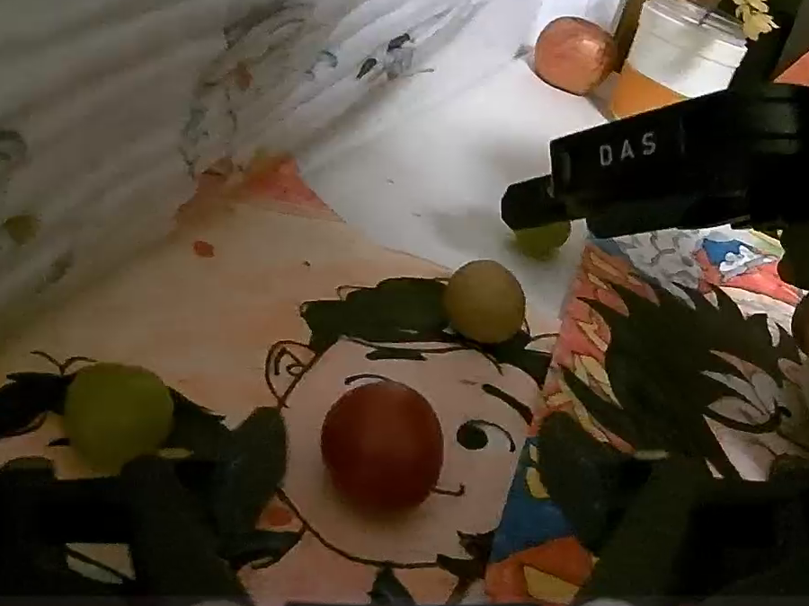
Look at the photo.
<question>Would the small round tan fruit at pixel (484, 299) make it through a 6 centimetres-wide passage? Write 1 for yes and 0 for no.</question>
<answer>1</answer>
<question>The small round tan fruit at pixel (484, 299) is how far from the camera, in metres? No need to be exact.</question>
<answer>0.22 metres.</answer>
